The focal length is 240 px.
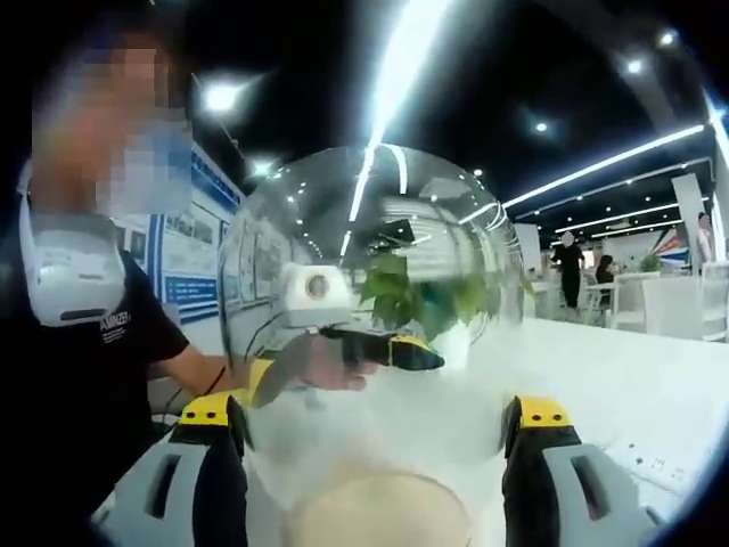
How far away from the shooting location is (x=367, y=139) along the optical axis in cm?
268.7

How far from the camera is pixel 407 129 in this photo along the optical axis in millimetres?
2488

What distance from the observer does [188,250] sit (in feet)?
6.091

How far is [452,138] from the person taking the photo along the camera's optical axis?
2.583m

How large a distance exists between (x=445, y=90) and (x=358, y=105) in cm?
93.6

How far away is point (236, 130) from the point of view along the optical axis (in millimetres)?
2193

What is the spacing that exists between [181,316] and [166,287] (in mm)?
329

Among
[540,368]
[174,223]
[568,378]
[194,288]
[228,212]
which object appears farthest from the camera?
[228,212]

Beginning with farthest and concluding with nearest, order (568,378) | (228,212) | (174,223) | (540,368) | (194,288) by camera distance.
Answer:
(228,212), (194,288), (174,223), (540,368), (568,378)

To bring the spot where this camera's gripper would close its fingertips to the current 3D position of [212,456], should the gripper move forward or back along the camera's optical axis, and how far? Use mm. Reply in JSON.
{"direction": "back", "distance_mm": 81}

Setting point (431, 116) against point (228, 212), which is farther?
point (228, 212)

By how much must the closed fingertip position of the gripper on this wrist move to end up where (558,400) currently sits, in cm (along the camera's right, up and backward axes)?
(29.7, -14.5, -15.0)

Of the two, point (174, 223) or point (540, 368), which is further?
point (174, 223)

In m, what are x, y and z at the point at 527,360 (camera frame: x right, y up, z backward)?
(0.382, -0.198, -0.489)

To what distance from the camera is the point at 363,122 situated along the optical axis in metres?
2.357

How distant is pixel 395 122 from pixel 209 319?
3100 mm

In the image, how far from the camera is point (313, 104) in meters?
2.011

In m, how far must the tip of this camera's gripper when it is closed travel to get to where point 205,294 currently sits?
2.782

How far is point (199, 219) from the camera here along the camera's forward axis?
2066mm

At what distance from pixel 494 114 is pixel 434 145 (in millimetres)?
965

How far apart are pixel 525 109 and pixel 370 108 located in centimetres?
176.2

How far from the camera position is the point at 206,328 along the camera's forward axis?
2129 millimetres

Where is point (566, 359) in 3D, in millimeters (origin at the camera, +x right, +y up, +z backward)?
(473, -193, -430)

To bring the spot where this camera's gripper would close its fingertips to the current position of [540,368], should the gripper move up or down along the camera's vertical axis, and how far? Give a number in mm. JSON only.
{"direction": "down", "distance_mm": 143}

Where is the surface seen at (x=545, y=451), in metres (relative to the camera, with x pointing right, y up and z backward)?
(0.054, -0.054, -0.047)

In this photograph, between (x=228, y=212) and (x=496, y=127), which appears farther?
(x=228, y=212)

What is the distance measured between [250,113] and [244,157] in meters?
0.940
